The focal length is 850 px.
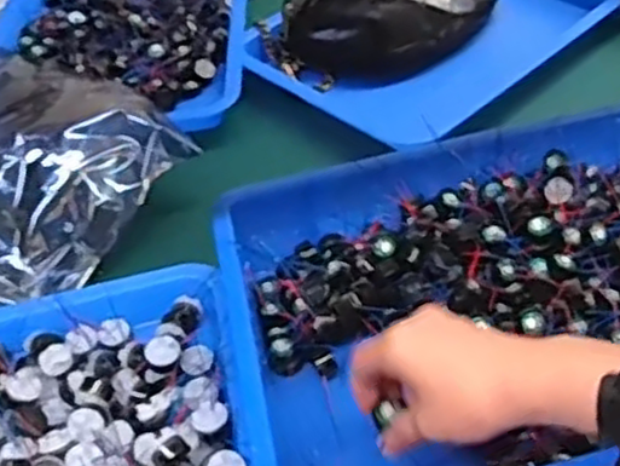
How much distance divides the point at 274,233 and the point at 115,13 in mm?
386

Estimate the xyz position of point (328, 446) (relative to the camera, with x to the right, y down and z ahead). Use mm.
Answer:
(12, 132, 520)

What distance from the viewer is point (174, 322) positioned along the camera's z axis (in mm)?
592

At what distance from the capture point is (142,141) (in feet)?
2.26

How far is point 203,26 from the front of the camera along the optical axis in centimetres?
85.0

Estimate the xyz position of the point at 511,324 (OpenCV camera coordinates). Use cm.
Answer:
(13.3, 6.0, 54.3)

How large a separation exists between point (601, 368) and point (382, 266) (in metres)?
0.24

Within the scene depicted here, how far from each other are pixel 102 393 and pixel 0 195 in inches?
8.70

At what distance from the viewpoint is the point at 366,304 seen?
56.2cm

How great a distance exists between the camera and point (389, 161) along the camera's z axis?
596 millimetres

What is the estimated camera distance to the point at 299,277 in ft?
1.97

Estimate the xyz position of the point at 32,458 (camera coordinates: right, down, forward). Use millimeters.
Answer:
(-160, 132, 508)

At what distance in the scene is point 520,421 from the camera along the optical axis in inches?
15.09

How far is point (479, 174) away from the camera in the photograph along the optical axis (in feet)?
1.96

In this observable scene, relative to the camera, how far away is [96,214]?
0.68m

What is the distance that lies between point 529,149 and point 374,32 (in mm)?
235

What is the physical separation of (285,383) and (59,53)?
0.45m
